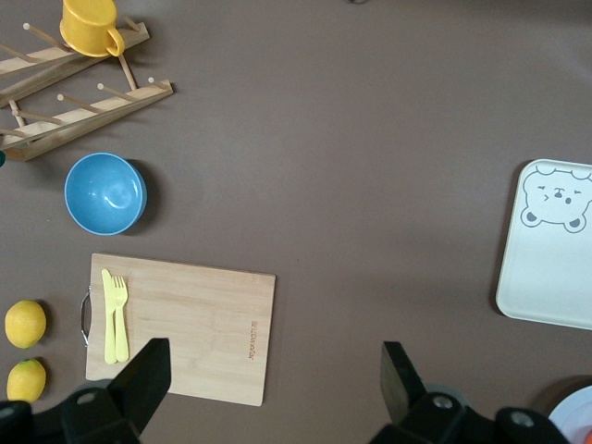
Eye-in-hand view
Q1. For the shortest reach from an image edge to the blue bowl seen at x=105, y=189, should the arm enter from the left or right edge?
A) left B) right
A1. A

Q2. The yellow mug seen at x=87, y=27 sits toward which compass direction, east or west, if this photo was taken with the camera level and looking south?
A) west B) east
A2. B

